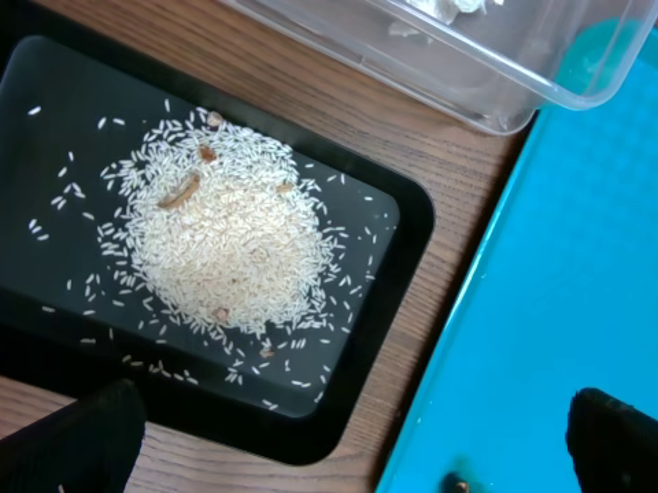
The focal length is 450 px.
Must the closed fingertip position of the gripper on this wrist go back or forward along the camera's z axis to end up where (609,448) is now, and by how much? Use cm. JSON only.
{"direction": "back", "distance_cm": 1.8}

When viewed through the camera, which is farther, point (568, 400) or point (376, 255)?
point (568, 400)

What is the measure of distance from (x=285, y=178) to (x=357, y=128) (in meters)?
0.057

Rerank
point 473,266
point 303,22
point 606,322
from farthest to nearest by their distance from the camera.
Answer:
point 606,322
point 473,266
point 303,22

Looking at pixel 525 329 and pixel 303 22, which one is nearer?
pixel 303 22

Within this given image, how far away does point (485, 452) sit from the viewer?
1.056 feet

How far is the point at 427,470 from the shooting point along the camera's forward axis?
1.046 ft

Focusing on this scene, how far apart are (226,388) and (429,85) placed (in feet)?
0.779

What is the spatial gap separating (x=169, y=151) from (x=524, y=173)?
0.233 m

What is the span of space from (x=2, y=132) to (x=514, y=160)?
31.8cm

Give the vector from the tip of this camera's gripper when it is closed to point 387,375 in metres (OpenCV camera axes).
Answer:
(0.036, 0.057, 0.216)

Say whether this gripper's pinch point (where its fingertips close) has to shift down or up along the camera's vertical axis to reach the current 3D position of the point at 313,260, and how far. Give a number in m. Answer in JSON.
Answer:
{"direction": "up", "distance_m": 0.025}

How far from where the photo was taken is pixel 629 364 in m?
0.327

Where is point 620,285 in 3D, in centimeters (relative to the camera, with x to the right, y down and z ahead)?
(21.9, 2.9, 31.8)

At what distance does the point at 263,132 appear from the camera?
279 mm

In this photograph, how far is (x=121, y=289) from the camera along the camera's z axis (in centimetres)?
28.2

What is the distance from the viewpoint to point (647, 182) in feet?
1.021

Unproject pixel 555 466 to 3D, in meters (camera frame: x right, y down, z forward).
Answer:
(0.175, 0.170, 0.330)

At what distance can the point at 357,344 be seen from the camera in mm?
297

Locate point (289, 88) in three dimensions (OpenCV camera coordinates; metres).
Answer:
(-0.024, -0.099, 0.281)

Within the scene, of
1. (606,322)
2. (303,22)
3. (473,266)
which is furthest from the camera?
(606,322)

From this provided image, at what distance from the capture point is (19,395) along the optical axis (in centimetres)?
28.7

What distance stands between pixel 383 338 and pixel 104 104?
21.7 centimetres

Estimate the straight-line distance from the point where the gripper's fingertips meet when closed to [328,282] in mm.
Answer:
200

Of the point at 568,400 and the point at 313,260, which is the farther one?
the point at 568,400

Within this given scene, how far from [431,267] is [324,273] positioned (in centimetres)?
7.5

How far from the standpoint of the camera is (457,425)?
317 millimetres
